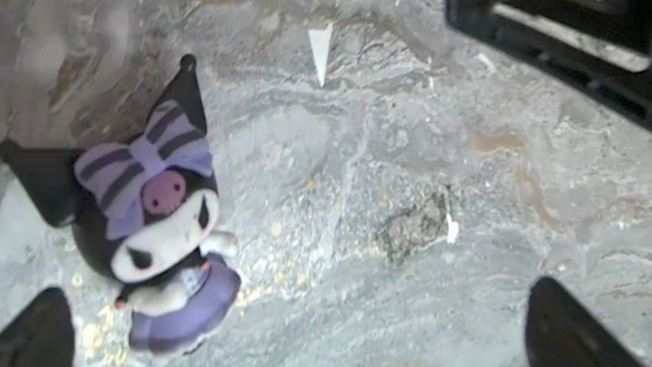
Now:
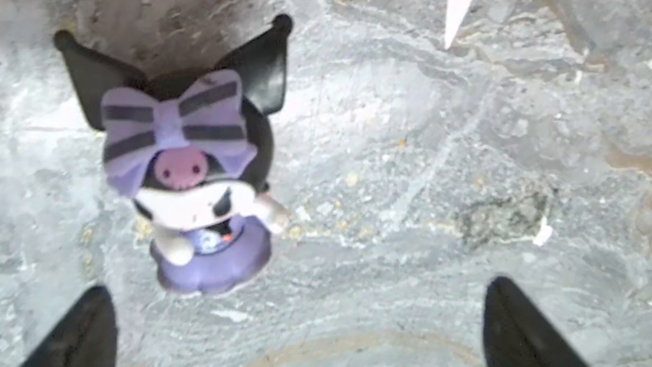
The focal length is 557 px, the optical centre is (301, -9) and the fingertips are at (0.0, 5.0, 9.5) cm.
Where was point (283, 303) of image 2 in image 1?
out of view
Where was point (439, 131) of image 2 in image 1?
[338, 160]
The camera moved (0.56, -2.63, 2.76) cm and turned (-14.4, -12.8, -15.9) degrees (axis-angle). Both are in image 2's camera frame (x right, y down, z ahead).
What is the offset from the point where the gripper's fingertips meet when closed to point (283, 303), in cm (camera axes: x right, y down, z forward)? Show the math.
Same point in image 1: out of view, so can't triangulate
Depth by eye: about 17.5 cm
Right of the camera: about -0.6 cm
Down from the camera: about 9.2 cm
From the fingertips = (right, down, depth) - fingertips = (-0.6, 9.2, 17.5) - (0.0, 5.0, 9.5) = (-0.6, 4.2, 8.0) cm
Between the fingers? no
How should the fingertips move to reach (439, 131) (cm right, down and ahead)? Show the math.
Same point in image 1: (338, 160)
Lens distortion: small
With the camera's turn undone = (338, 160) rotated by (14.4, 12.8, 15.9) degrees = (433, 40)
Disparity in y = 40 - 131 = -91 px
Pixels from centre = 40 - (-9) = 49 px
Depth = (focal length * move down - pixels from centre * move ahead) / disparity = (557 * (-2.63) - 49 * 2.76) / (-91) = (-1464.91 - 135.24) / (-91) = -1600.15 / (-91) = 17.6 cm
Right of the camera: about 4.4 cm
Down from the camera: about 4.1 cm
From the fingertips = (right, down, depth) - fingertips = (4.4, 4.1, 17.6) - (0.0, 5.0, 9.5) = (4.4, -0.9, 8.1) cm
Between the fingers? no
